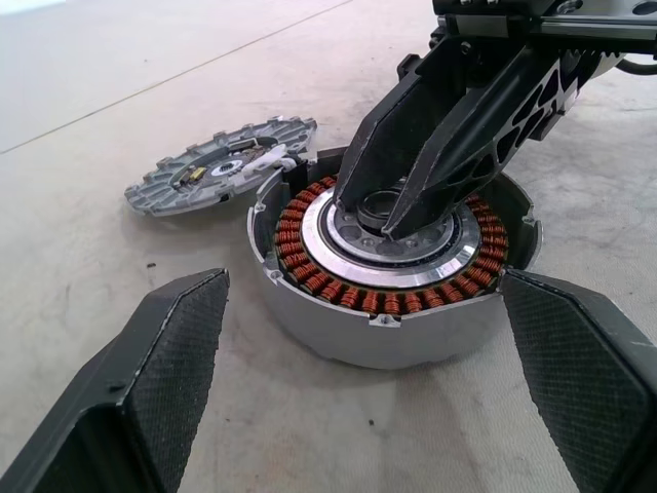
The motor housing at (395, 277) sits 11.5 centimetres from the camera.
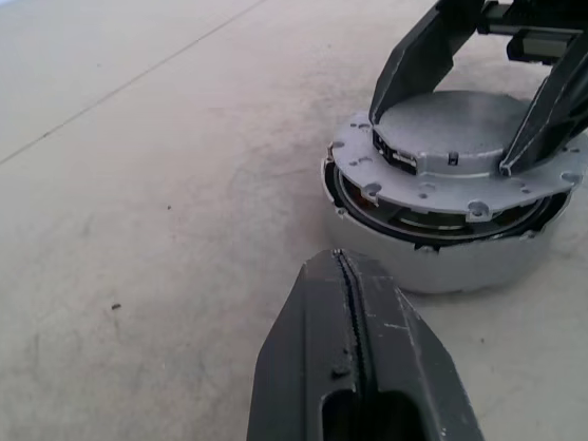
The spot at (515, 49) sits 17.5 centimetres from the camera.
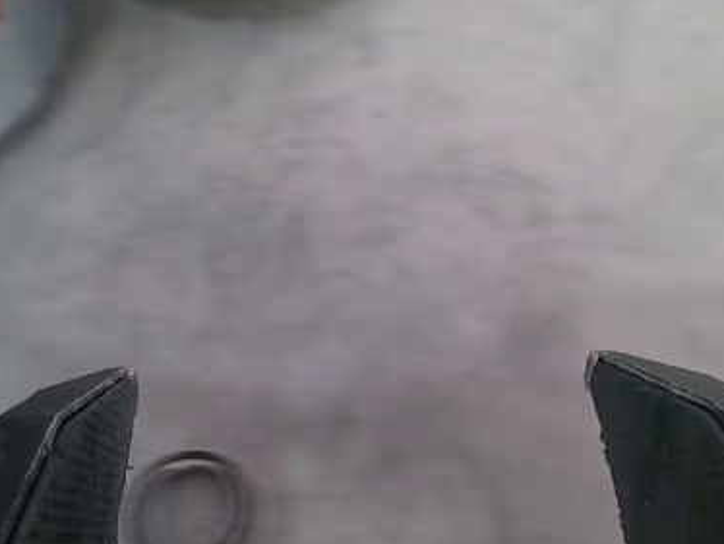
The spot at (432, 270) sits 13.8 centimetres from the camera.
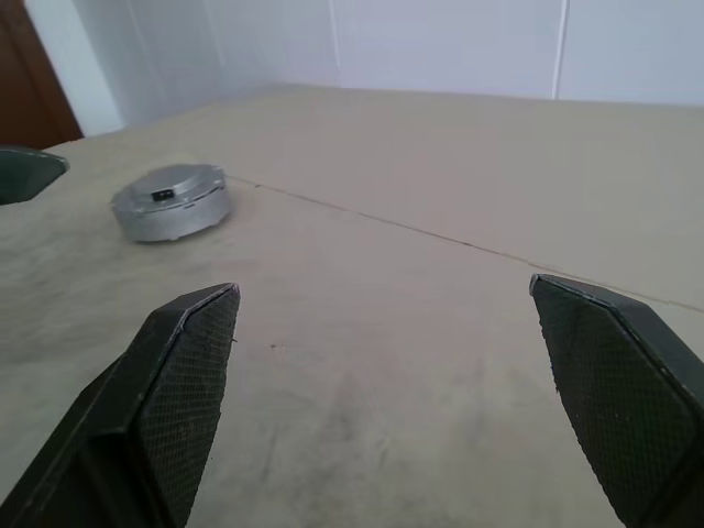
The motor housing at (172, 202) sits 32.6 centimetres from the camera.
